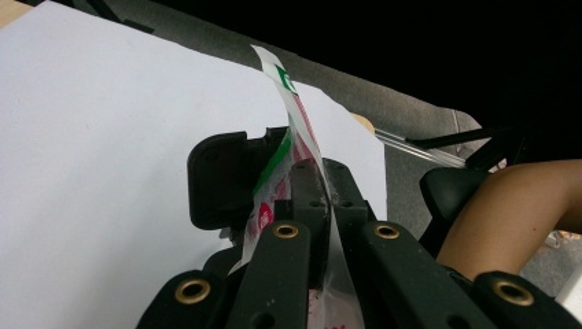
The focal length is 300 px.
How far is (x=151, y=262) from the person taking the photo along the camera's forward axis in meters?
0.256

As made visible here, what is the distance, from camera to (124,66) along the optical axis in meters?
0.373

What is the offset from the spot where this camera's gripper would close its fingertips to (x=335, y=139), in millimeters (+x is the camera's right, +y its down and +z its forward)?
(50, -41, 284)

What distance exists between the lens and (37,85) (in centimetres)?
32.5

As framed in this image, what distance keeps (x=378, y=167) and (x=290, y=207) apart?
31.9cm

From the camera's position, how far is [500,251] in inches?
11.46

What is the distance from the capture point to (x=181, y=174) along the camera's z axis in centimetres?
31.2

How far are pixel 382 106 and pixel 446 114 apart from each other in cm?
41.0

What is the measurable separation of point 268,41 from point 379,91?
0.637 metres

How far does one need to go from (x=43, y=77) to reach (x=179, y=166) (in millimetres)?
190

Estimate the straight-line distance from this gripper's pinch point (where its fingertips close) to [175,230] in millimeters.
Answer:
209

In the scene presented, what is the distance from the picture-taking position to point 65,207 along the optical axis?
0.263 m

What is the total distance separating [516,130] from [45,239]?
4.769ft

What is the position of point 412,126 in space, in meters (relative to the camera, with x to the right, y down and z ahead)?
(0.610, -0.191, 1.493)

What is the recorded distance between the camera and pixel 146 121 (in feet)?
1.104

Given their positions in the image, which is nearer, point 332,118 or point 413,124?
point 332,118

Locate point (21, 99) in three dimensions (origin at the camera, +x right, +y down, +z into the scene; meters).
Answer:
(-0.283, -0.069, 0.311)

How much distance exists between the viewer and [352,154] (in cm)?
39.1

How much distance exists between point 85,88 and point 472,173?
20.09 inches

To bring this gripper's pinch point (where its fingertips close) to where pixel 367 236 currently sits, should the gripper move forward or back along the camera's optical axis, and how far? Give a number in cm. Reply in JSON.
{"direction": "back", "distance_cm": 4.4}

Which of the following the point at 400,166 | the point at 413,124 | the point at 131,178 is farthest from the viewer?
the point at 413,124

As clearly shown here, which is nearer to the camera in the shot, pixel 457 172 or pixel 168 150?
pixel 168 150

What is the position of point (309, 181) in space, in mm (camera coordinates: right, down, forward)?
(6, 6, 100)

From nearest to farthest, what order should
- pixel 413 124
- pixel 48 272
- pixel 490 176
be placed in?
pixel 48 272 < pixel 490 176 < pixel 413 124

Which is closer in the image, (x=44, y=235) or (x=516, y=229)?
(x=44, y=235)

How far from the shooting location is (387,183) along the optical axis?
1238 millimetres

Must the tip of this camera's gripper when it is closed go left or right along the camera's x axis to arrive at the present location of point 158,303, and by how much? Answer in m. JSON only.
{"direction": "left", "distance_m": 0.033}
